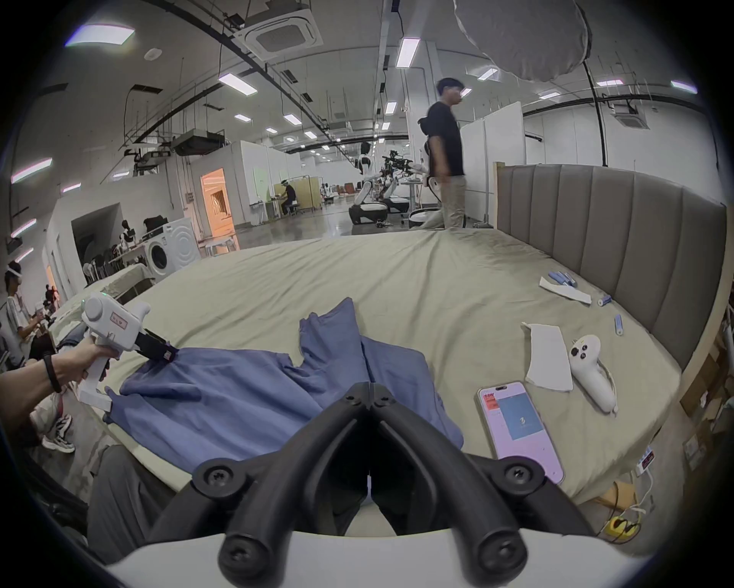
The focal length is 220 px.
Could you check which is nearer to the camera, the surface at (x=348, y=336) or the surface at (x=422, y=166)?
(1) the surface at (x=422, y=166)
(2) the surface at (x=348, y=336)
Answer: 2
Find the distance between the surface at (x=492, y=211) and the surface at (x=471, y=412).
(1) 7.8ft
(2) 5.3ft
(3) 16.5ft
(4) 11.3ft
Answer: 4
Would you say the surface at (x=340, y=172) is behind the surface at (x=370, y=351), depth-wise, from the camera's view?
(1) No
(2) Yes
Answer: 2
Estimate the distance from the camera to the surface at (x=510, y=150).
(1) 6.4ft
(2) 11.9ft
(3) 22.2ft
Answer: 1
Give me the depth of the surface at (x=492, y=211).
(1) 9.2ft
(2) 5.1ft
(3) 30.7ft
(4) 16.8ft
Answer: 1
